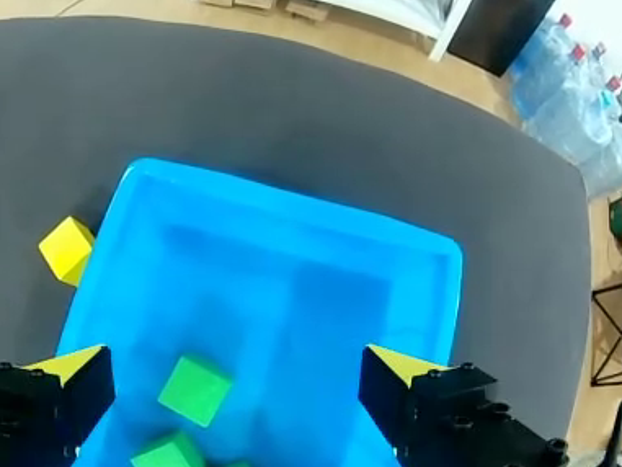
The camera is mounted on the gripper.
Now determine: pixel column 293, row 356 or pixel column 266, row 30, which is farther from the camera?
pixel column 266, row 30

Depth to pixel column 297, row 51, please.
10.8 inches

What is the Euclidean distance between pixel column 381, row 75 and pixel column 51, row 61?
12.8 inches

Of pixel column 382, row 458 and pixel column 381, row 75, which lies nearer to the camera?
pixel column 382, row 458

How far into the scene is pixel column 51, row 61, counting from the camera?
9.6 inches

Is pixel column 371, row 237 less than 5 inches out from the lens? Write 1 for yes and 0 for no.
0

How much distance lies between pixel column 371, row 237 and pixel column 266, row 30, point to point?
53.0 inches

